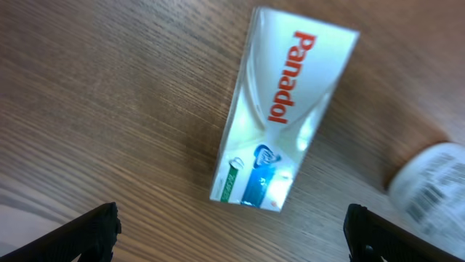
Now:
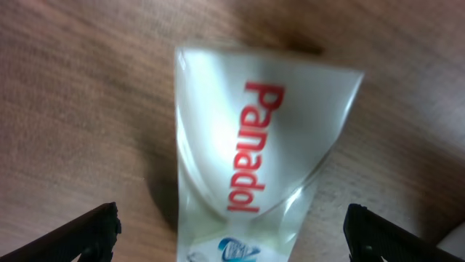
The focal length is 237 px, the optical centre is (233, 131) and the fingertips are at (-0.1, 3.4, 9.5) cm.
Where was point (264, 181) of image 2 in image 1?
[294, 99]
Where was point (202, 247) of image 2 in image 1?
[243, 152]
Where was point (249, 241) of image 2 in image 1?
[275, 149]
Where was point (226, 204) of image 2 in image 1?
[268, 114]
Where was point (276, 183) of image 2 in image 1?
[301, 101]
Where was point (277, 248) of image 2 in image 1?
[292, 156]
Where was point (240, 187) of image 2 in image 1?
[279, 102]
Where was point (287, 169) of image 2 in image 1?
[309, 91]
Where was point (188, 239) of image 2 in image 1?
[234, 145]
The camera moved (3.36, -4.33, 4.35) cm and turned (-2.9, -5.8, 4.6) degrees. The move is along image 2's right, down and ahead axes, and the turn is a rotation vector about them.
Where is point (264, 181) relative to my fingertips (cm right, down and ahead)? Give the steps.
Match in image 1: (294, 99)
Lens distortion: small
Without the rotation = (294, 99) rotated by (2.9, 5.8, -4.6) degrees = (318, 79)
Shift in y = 79 - 181 = -102 px
Pixels from centre = 79 - 131 = -52 px
Depth = (focal length · move down - pixels from centre · move ahead) / shift = (237 · (-4.33) - (-52) · 4.35) / (-102) = (-1026.21 - (-226.2)) / (-102) = -800.01 / (-102) = 7.8 cm
Right of the camera = (x - centre x) · depth / focal length = (264 - 233) · 7.8 / 237 = 1.0 cm
Down from the camera = (y - centre y) · depth / focal length = (181 - 131) · 7.8 / 237 = 1.6 cm
Offset = (right, down, depth) - fingertips = (1.0, 1.6, 7.8) - (-0.1, 3.4, 9.5) = (1.1, -1.8, -1.7) cm
Between the fingers? no
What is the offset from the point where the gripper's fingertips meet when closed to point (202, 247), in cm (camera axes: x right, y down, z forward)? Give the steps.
Match in image 1: (243, 152)
Lens distortion: small
Without the rotation = (243, 152) rotated by (2.9, 5.8, -4.6) degrees = (268, 138)
Shift in y = 138 - 247 = -109 px
Pixels from centre = 138 - 131 = 7 px
Depth = (focal length · move down - pixels from centre · move ahead) / shift = (237 · (-4.33) - 7 · 4.35) / (-109) = (-1026.21 - 30.45) / (-109) = -1056.66 / (-109) = 9.7 cm
Right of the camera = (x - centre x) · depth / focal length = (202 - 233) · 9.7 / 237 = -1.3 cm
Down from the camera = (y - centre y) · depth / focal length = (247 - 131) · 9.7 / 237 = 4.7 cm
Offset = (right, down, depth) - fingertips = (-1.3, 4.7, 9.7) - (-0.1, 3.4, 9.5) = (-1.2, 1.3, 0.2) cm
Between the fingers? maybe
